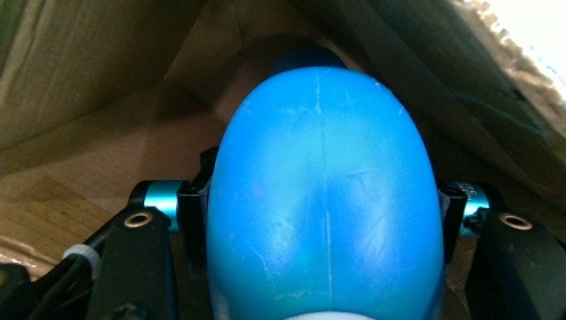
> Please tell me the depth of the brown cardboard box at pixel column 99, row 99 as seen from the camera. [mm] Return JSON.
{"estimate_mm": 116}
